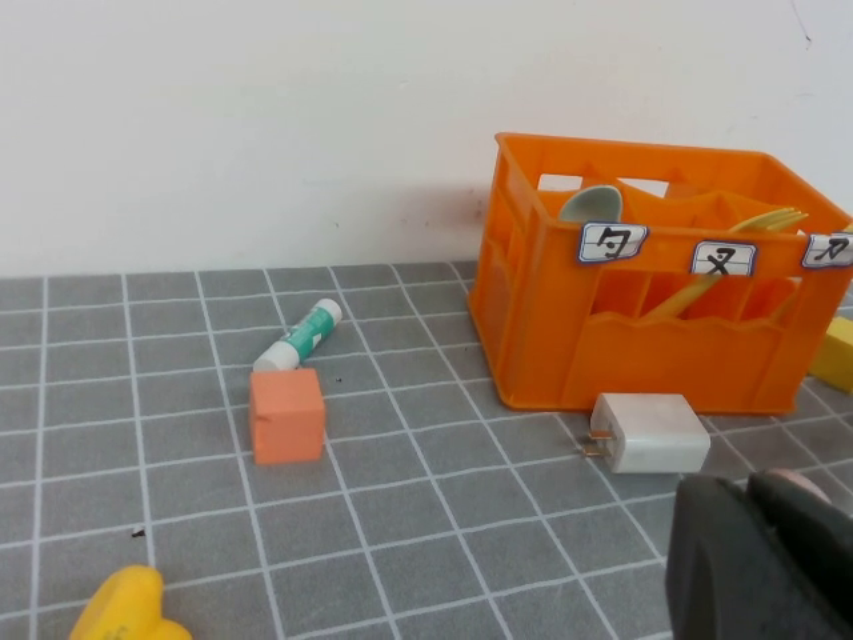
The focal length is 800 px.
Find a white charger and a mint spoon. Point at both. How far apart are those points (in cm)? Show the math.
White charger: pixel (649, 434), depth ≈ 46.1 cm
Mint spoon: pixel (592, 203), depth ≈ 44.8 cm
Offset across the image ≈ 13.5 cm
Depth offset = 46.1 - 44.8 = 1.3 cm
Distance = √(offset across the image² + depth offset²) = √(13.5² + 1.3²) = 13.6 cm
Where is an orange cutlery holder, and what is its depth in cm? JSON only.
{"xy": [641, 354], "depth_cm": 49.5}
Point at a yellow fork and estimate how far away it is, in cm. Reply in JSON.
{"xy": [767, 220], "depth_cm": 46.2}
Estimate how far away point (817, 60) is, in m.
0.67
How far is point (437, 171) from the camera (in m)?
0.63
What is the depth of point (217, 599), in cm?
37.1
